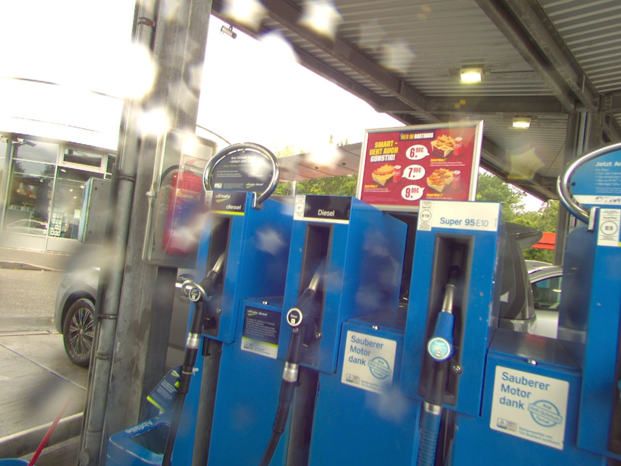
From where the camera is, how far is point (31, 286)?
7490 millimetres

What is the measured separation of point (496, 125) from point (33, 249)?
15.1 meters

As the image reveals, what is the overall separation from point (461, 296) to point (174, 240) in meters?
1.61

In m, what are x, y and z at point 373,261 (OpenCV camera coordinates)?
(0.22, 0.09, 1.33)

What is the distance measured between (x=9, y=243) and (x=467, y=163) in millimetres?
15516

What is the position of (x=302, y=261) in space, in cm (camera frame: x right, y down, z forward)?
(-4, 12, 166)

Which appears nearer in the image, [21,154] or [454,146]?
[454,146]

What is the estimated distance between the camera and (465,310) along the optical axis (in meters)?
2.19

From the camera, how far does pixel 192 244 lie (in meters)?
1.86

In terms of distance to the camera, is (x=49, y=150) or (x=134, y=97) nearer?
(x=134, y=97)

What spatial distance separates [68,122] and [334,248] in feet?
47.3

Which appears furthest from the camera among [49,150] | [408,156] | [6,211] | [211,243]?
[49,150]

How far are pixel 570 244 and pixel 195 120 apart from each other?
1698 mm

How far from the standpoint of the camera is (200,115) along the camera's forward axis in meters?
1.91

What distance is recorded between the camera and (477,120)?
49.1 inches

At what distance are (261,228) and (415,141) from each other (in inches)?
25.7

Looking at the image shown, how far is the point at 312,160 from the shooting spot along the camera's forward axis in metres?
13.9

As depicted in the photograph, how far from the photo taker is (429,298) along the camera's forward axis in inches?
90.7

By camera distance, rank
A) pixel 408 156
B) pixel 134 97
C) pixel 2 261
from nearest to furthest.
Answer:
pixel 408 156
pixel 134 97
pixel 2 261

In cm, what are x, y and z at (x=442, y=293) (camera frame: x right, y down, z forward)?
(76, 34, 223)

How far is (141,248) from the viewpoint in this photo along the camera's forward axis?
1.95 m

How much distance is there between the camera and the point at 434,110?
1316 millimetres

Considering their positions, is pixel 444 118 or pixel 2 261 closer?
pixel 444 118
